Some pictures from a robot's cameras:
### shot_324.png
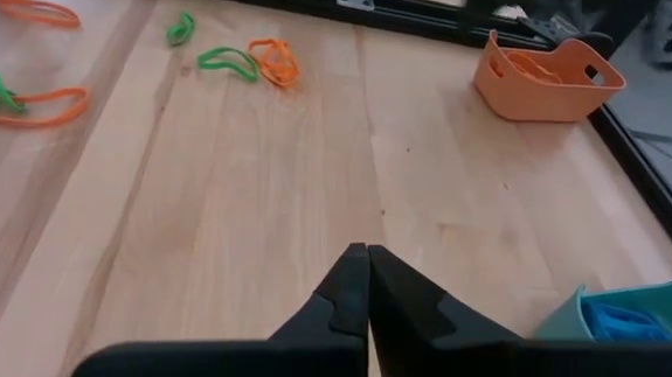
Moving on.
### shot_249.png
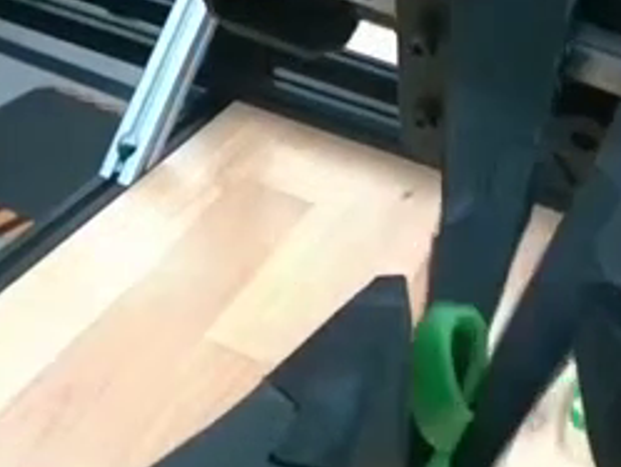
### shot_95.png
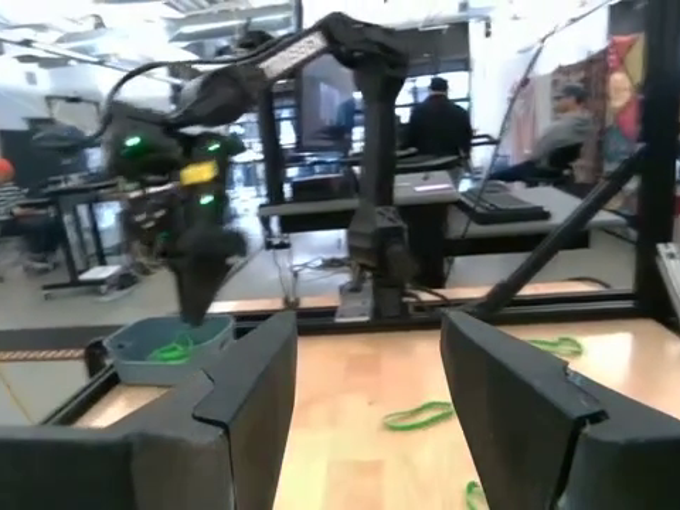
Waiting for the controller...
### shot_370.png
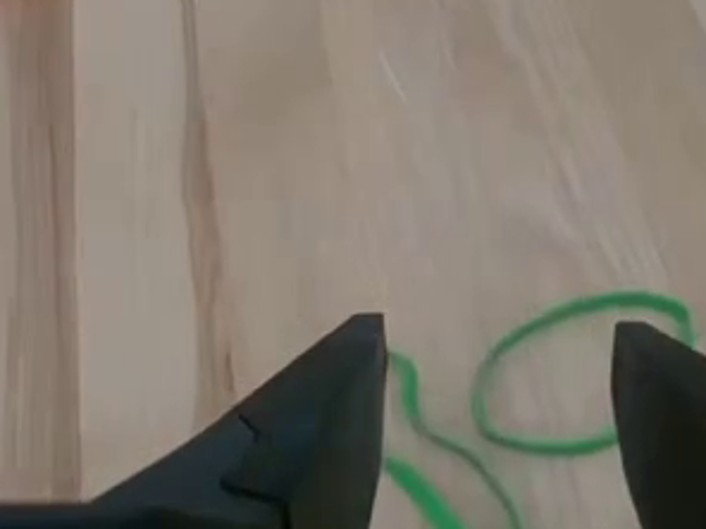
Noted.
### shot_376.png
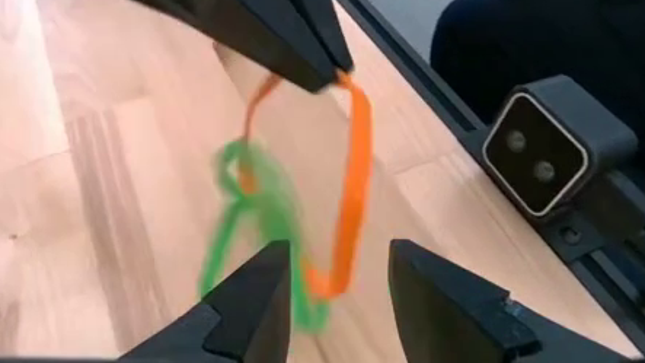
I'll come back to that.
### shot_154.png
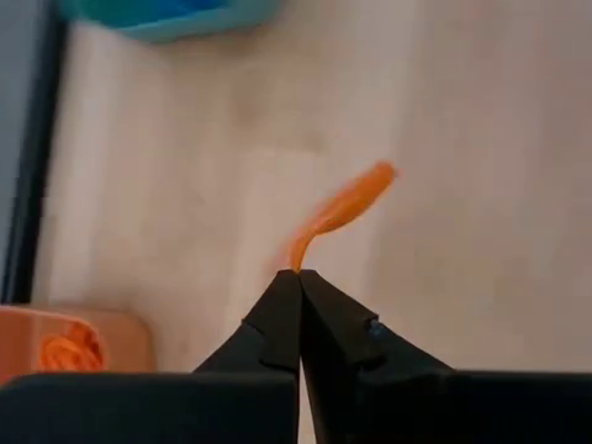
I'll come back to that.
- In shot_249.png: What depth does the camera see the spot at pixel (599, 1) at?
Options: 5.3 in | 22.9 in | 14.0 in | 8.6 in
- 5.3 in
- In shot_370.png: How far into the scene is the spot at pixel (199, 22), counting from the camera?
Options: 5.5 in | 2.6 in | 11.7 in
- 11.7 in
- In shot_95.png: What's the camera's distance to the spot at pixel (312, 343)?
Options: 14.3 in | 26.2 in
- 26.2 in
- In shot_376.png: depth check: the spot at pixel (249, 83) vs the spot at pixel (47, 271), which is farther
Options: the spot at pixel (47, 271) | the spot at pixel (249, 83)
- the spot at pixel (249, 83)
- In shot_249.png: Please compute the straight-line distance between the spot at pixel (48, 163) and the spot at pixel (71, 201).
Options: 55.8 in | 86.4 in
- 55.8 in
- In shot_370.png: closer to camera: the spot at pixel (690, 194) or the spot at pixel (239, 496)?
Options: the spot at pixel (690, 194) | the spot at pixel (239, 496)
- the spot at pixel (239, 496)
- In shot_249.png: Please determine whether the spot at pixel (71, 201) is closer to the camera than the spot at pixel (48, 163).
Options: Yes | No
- Yes
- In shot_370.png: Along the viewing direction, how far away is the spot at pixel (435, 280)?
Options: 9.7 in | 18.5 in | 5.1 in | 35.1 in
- 9.7 in
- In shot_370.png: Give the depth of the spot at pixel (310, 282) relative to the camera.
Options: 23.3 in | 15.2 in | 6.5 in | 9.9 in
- 9.9 in
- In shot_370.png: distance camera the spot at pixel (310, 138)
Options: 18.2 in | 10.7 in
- 10.7 in
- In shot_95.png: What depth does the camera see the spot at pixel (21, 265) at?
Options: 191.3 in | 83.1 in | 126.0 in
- 191.3 in
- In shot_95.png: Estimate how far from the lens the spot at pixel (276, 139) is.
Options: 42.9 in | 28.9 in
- 42.9 in
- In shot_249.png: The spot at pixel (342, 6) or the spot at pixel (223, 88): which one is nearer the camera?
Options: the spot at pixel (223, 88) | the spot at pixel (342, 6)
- the spot at pixel (342, 6)
